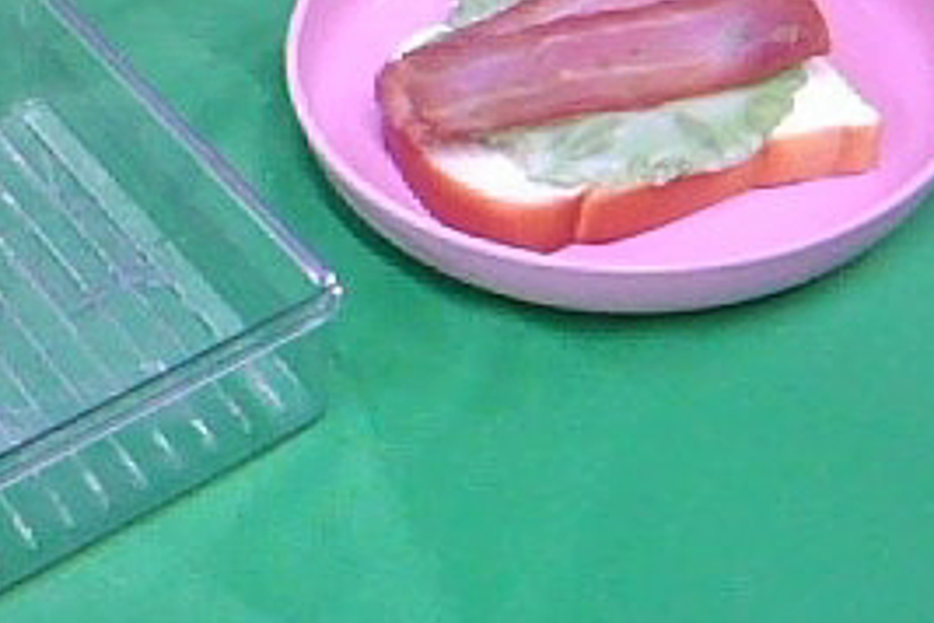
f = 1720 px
the sandwich located at x=596, y=96 depth estimate: 511 mm
the bacon located at x=743, y=29 long side: 135 mm
